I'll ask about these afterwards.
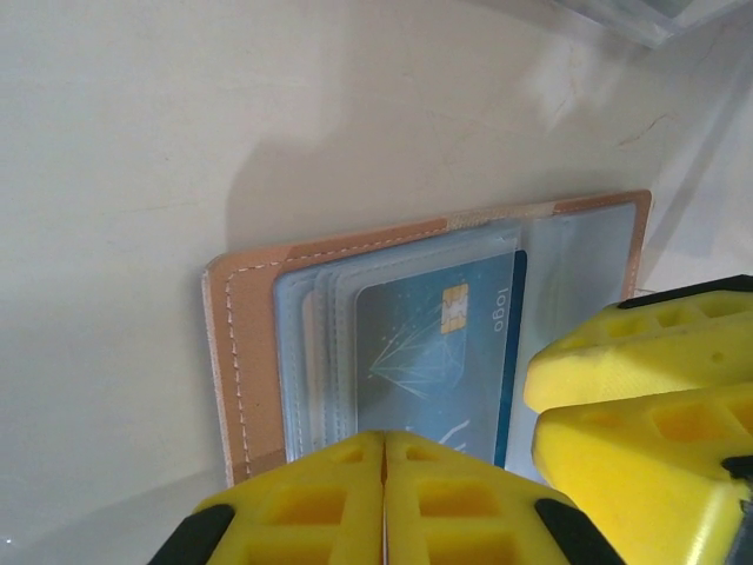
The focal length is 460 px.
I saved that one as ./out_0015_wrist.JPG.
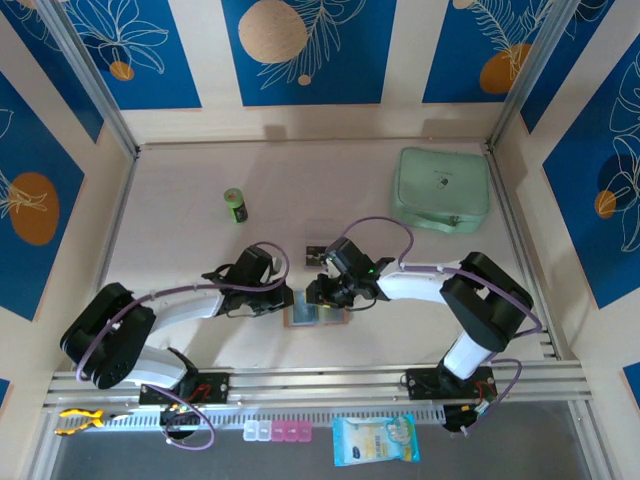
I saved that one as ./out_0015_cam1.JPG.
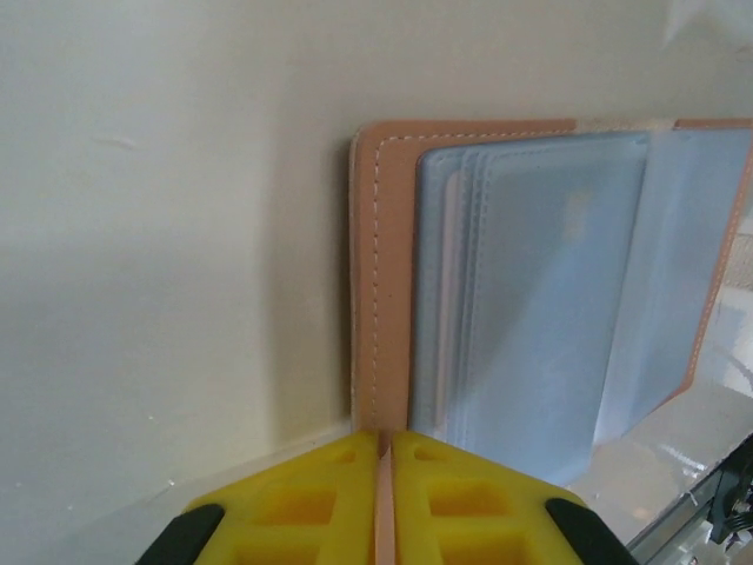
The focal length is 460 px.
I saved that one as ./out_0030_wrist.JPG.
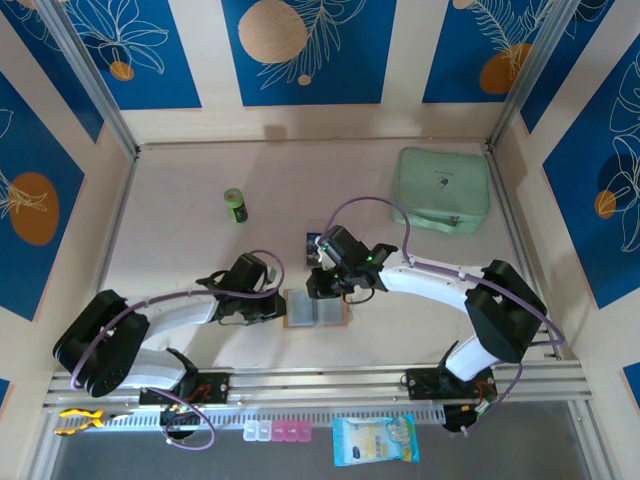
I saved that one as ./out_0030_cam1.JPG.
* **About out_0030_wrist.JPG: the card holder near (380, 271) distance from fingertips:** 4.0 cm
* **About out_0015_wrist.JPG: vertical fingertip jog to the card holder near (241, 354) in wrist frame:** 2.3 cm up
